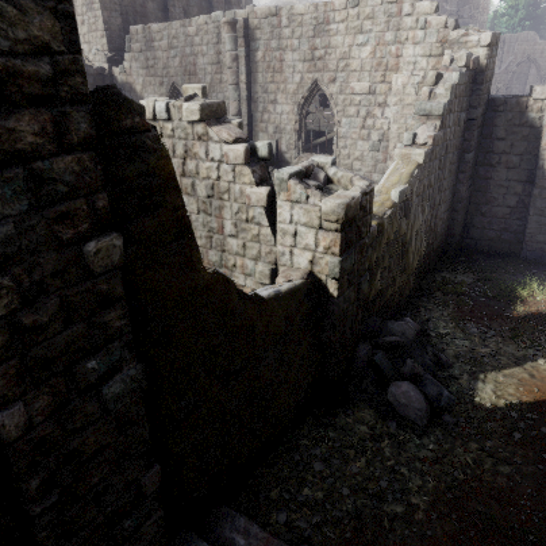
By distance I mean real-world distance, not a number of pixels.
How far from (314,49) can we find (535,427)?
14.8 meters

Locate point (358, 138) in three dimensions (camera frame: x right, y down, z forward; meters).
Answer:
(3.39, -5.37, 16.97)

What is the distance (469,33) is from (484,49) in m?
0.70

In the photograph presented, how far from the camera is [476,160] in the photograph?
613 inches

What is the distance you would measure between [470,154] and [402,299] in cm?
604

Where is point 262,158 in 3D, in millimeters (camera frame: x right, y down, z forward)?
(-216, -2381, 8847)

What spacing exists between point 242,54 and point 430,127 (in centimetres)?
989

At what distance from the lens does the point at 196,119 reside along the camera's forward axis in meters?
8.77

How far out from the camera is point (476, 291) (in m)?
13.8

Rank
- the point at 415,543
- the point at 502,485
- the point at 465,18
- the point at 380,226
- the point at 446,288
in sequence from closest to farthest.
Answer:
the point at 415,543 < the point at 502,485 < the point at 380,226 < the point at 446,288 < the point at 465,18

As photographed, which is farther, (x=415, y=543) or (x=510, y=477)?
(x=510, y=477)

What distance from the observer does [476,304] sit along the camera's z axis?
1310 cm

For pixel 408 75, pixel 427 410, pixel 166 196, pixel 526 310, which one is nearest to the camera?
pixel 166 196

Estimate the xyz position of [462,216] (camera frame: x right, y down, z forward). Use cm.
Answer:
(704, -212, 1609)

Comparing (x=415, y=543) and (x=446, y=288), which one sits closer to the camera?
(x=415, y=543)

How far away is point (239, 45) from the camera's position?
18151 mm

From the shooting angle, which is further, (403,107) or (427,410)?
(403,107)

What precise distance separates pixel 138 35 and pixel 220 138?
1718 cm

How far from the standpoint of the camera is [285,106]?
1837 centimetres

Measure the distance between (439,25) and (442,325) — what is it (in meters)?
9.83

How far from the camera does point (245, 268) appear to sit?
9659 mm

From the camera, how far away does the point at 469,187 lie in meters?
15.8

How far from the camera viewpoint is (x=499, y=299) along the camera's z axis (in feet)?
43.7
